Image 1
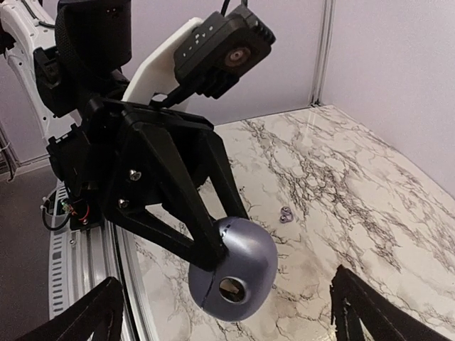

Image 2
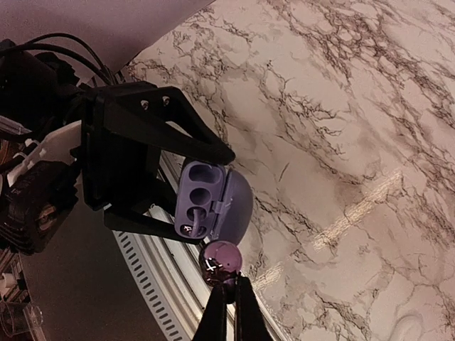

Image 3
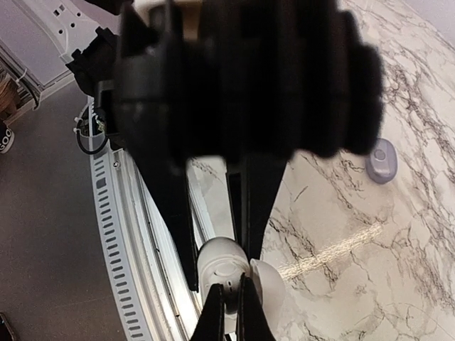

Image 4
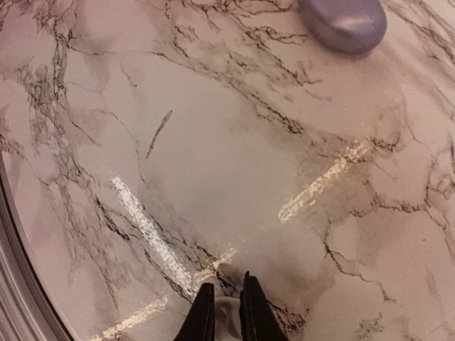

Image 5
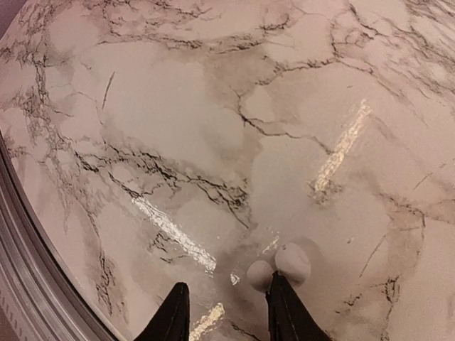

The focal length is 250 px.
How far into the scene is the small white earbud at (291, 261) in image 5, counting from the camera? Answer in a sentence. It's 104 mm away.
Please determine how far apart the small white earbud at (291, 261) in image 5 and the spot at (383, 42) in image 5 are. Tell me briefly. About 126 mm, straight-line.
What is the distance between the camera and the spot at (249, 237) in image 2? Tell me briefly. Around 317 mm.
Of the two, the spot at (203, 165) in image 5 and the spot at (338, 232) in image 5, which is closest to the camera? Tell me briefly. The spot at (338, 232) in image 5, I think.
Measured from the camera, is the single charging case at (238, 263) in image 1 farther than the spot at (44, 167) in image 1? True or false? false
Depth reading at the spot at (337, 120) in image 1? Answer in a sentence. It's 701 mm away.
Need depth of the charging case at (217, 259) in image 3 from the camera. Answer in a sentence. I'd estimate 100 mm.
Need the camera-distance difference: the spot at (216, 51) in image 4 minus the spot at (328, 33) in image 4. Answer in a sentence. Depth difference is 23 mm.
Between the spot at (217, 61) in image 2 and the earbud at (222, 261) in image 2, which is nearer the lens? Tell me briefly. Looks like the earbud at (222, 261) in image 2.
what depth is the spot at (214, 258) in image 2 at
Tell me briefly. Somewhere near 92 mm.
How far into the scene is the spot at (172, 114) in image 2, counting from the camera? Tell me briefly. 168 mm from the camera.
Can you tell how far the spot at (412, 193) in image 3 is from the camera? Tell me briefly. Close to 276 mm.
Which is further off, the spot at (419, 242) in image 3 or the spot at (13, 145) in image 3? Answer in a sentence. I think the spot at (13, 145) in image 3.
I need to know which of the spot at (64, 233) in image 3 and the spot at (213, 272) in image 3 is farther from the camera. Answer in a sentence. It would be the spot at (64, 233) in image 3.
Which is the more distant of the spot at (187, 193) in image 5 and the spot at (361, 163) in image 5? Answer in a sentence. The spot at (187, 193) in image 5 is further away.
